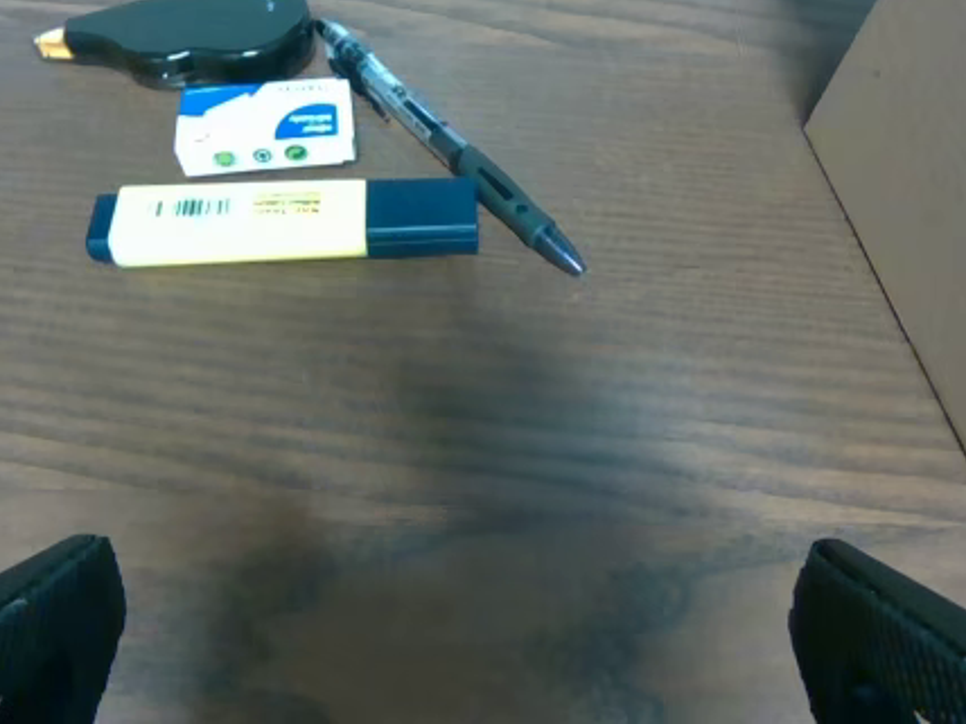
Which is closer, the black tape dispenser at column 217, row 32 or the blue-and-white eraser at column 253, row 127, to the gripper fingertips?
the blue-and-white eraser

From the tips of the fingers, how far forward along the approach axis is the highlighter at column 204, row 224?
134 mm

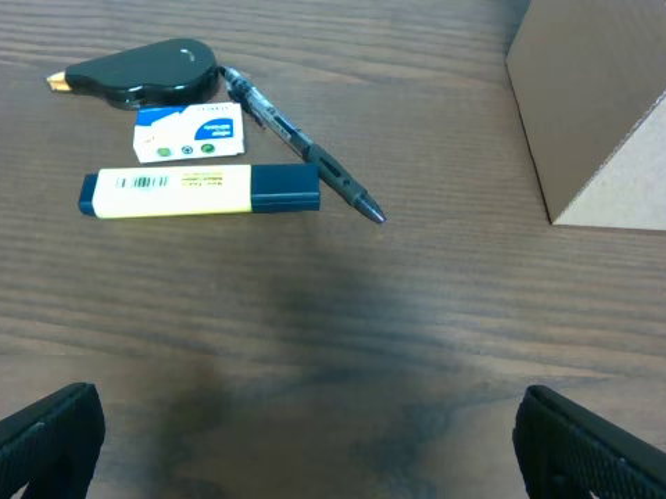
Which is closer, the highlighter at column 165, row 191 or the blue-and-white eraser at column 183, row 132, to the gripper fingertips?
the highlighter

From the tips of the fingers, how far forward along the approach axis is the black tape dispenser at column 161, row 74?
201 mm

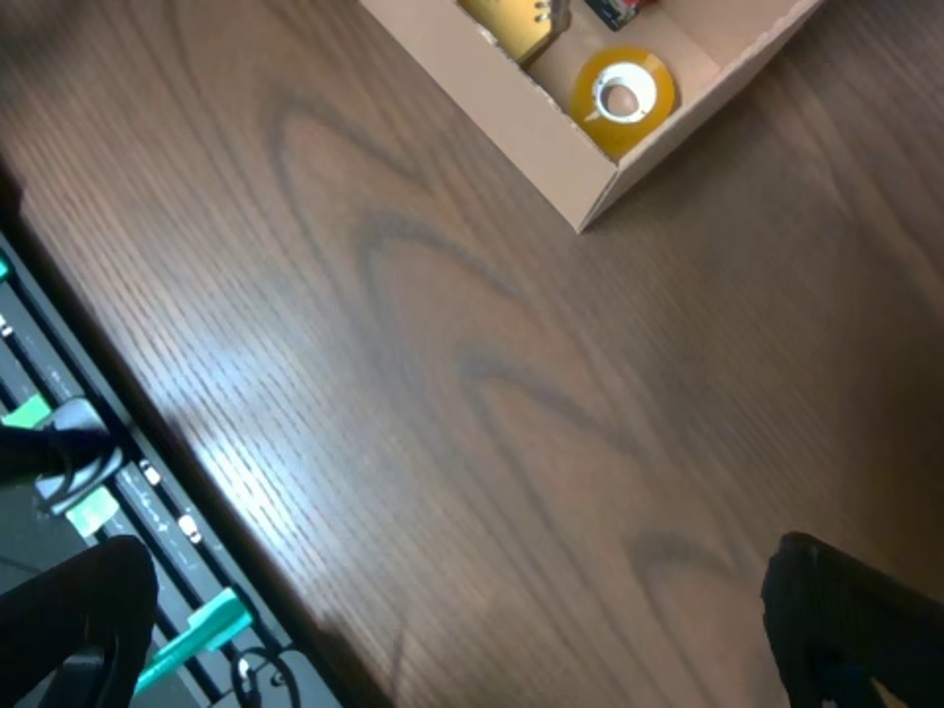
From the tips of the fingers, how far forward along the approach axis is the tape roll at column 624, row 99?
321 mm

